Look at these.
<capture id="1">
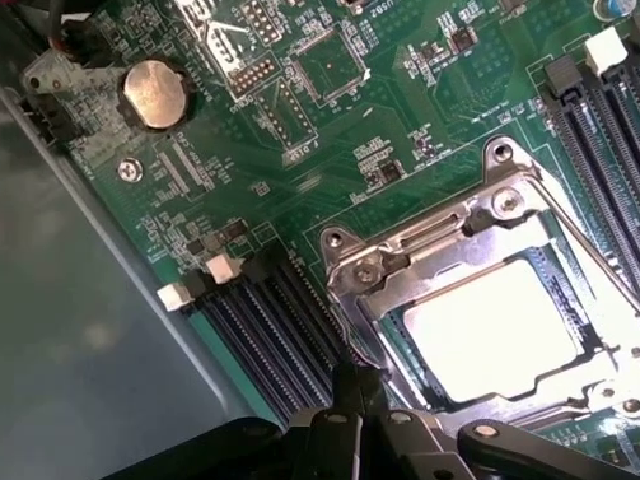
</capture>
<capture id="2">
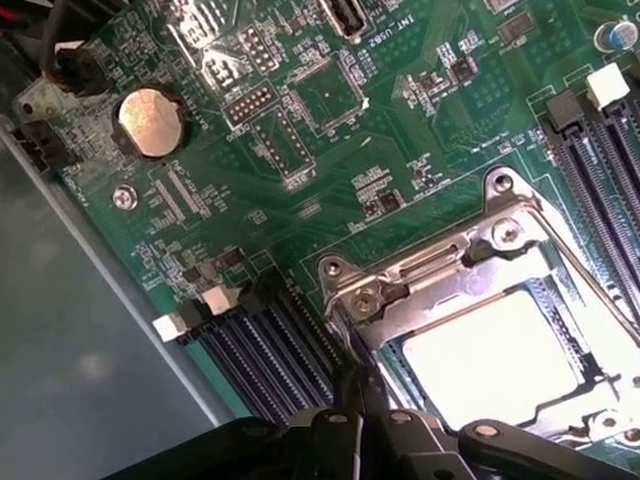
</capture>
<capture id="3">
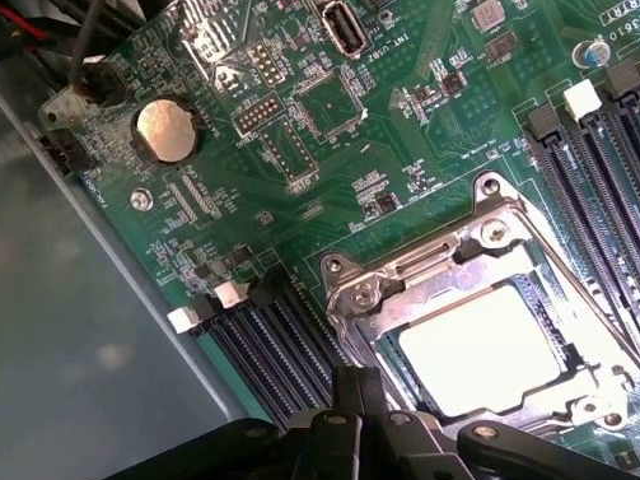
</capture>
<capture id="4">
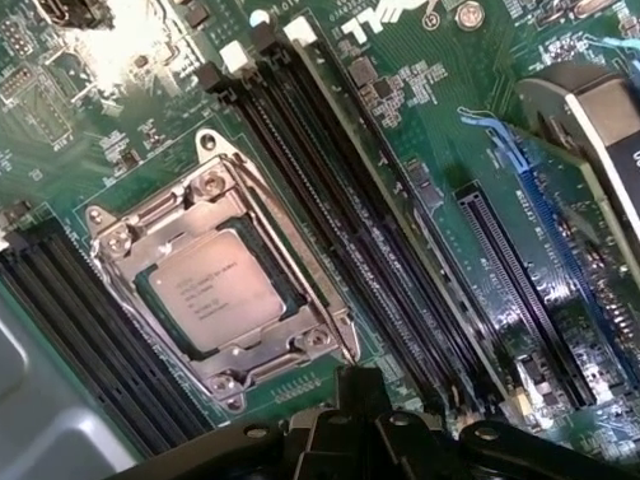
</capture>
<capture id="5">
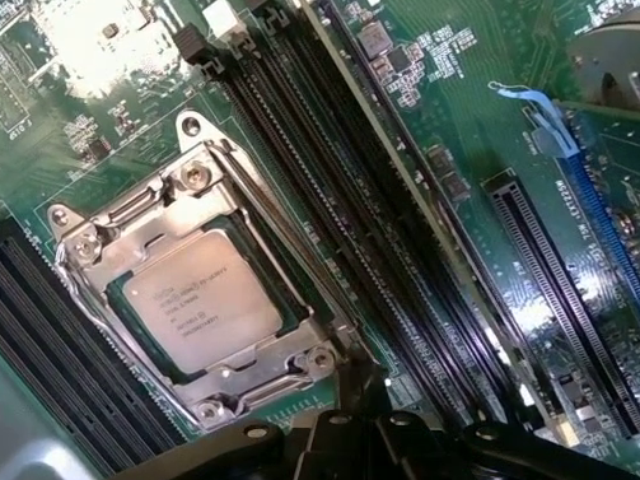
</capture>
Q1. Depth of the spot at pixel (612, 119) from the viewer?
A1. 9.1 centimeters

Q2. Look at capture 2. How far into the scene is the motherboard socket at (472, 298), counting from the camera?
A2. 14.6 centimeters

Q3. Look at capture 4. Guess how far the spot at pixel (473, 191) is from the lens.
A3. 15.8 centimeters

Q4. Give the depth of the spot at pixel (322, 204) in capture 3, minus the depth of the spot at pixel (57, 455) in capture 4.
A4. -4.4 centimeters

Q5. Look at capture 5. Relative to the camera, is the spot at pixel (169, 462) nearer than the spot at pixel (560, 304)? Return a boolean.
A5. true

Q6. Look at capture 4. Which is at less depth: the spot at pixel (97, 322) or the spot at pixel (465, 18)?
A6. the spot at pixel (465, 18)

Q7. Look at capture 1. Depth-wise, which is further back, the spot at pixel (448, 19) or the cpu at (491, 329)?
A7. the cpu at (491, 329)

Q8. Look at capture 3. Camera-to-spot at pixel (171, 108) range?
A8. 15.5 centimeters

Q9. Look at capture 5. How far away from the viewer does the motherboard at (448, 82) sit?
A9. 13.4 centimeters

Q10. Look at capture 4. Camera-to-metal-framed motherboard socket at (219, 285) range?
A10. 18.4 centimeters

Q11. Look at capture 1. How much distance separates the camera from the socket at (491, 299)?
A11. 14.9 centimeters

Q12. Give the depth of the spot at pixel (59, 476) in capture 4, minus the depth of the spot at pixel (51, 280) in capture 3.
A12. 4.6 centimeters

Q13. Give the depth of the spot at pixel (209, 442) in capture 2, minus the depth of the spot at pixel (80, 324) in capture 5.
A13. -7.6 centimeters

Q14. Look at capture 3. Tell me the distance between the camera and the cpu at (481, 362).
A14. 16.5 centimeters

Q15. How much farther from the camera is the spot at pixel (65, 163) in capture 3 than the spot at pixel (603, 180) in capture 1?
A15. 2.6 centimeters

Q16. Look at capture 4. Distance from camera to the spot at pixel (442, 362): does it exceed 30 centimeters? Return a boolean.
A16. false

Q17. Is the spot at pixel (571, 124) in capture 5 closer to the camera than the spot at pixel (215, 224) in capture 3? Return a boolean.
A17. true

